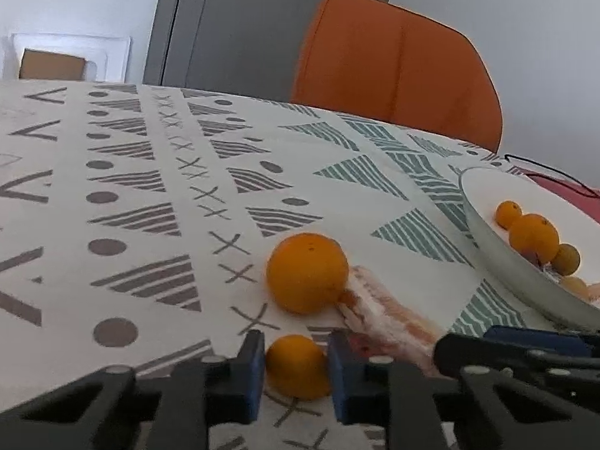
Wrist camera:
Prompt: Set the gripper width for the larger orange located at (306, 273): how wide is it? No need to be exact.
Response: 4 cm

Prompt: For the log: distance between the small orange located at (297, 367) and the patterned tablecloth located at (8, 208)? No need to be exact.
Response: 17 cm

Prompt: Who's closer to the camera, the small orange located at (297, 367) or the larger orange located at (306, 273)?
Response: The small orange

